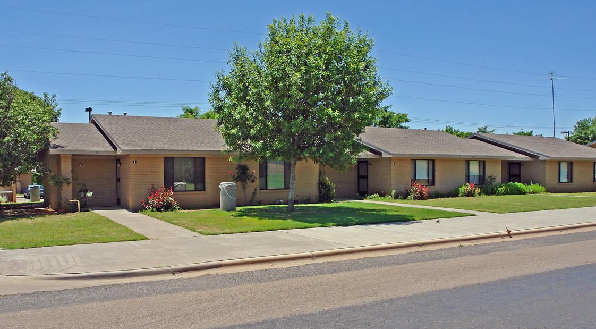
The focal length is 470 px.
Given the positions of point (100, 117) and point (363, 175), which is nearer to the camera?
point (100, 117)

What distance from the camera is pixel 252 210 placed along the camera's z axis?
17909mm

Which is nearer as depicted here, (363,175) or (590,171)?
(363,175)

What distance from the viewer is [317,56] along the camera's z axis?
53.3 feet

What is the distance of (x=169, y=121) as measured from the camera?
2324 centimetres

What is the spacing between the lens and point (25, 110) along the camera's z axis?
16243 millimetres

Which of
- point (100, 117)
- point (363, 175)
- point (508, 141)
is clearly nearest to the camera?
point (100, 117)

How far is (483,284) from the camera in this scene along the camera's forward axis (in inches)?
287

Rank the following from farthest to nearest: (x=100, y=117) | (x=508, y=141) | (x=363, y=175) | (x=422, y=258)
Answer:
1. (x=508, y=141)
2. (x=363, y=175)
3. (x=100, y=117)
4. (x=422, y=258)

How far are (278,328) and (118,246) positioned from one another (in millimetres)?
5987

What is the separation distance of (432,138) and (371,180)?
22.1 ft

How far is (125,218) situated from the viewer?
15.5m

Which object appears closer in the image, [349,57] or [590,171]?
[349,57]

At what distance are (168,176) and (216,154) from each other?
2.13m

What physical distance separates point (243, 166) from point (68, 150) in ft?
22.8

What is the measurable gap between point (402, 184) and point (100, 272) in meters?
20.0

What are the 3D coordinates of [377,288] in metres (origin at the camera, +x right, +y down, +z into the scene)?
(1.18, 1.84, 7.03)

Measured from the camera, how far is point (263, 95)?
15.9m

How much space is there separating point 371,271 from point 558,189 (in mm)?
29183

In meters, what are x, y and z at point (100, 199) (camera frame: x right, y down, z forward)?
(-8.59, 1.52, 20.04)

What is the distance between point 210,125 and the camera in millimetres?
23884

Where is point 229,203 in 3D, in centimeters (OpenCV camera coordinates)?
(-263, 151, 1798)

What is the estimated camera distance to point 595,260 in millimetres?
9216
